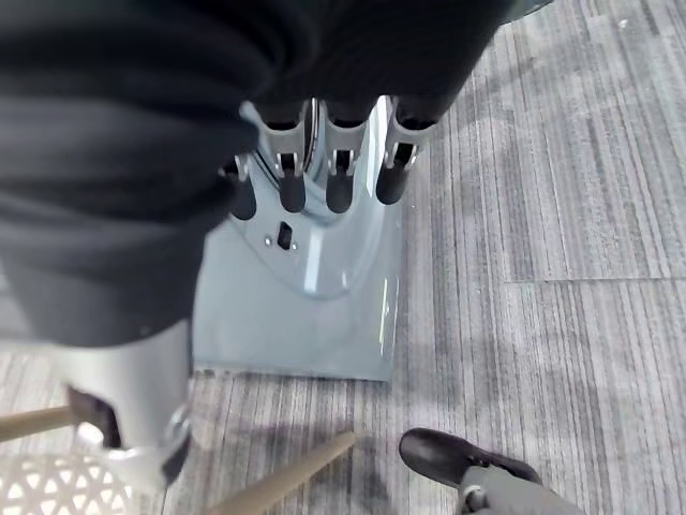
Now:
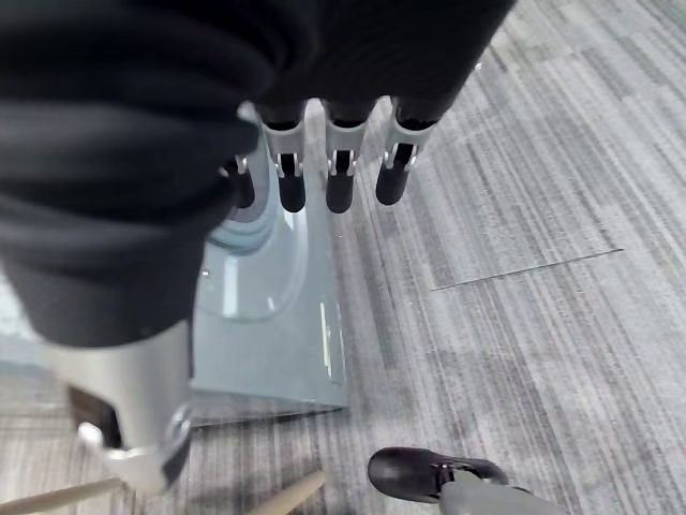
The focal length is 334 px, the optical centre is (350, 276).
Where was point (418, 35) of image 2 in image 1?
on the gripper
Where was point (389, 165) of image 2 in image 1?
on the gripper
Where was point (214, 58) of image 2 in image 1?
on the gripper
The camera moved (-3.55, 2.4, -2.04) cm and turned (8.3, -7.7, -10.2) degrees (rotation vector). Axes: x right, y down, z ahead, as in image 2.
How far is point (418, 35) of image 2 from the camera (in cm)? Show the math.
In image 1: it moves with the camera, so can't triangulate
Estimated depth: about 5.4 cm
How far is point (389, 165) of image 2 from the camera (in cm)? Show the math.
In image 1: it moves with the camera, so can't triangulate
Estimated depth: about 17.2 cm
